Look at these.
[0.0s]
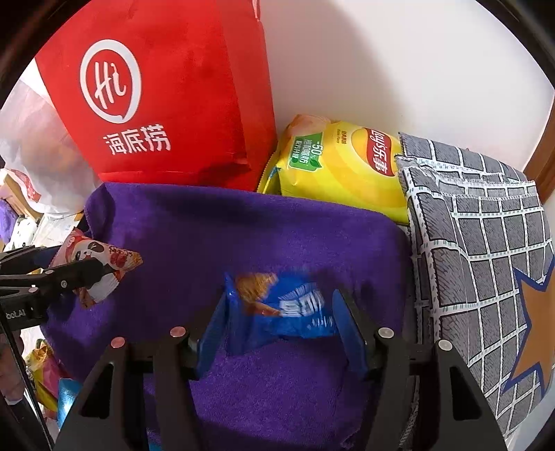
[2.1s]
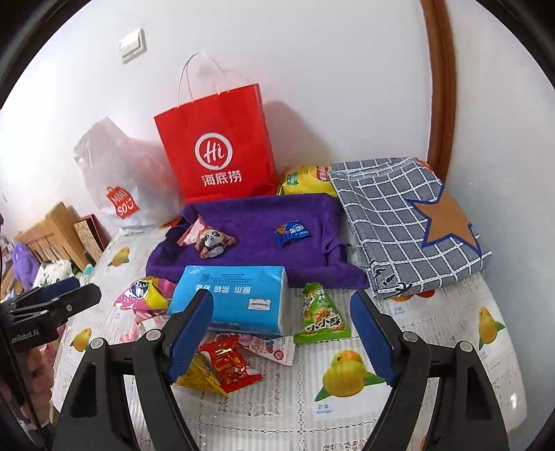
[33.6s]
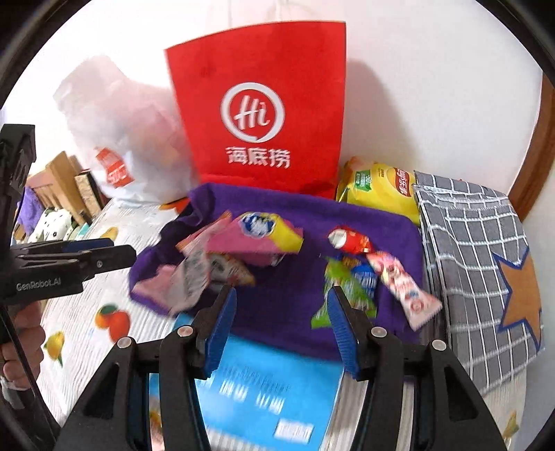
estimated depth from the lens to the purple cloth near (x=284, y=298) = 238 millimeters.
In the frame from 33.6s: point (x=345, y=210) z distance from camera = 290 millimeters.
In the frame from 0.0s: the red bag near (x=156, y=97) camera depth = 108 millimeters.
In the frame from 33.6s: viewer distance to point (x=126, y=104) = 216 millimeters.
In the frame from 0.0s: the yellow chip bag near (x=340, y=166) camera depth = 175 millimeters.
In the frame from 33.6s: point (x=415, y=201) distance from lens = 266 millimeters.
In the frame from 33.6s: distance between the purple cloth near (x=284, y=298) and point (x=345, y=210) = 148 millimeters.
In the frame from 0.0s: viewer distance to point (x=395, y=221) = 174 millimeters.
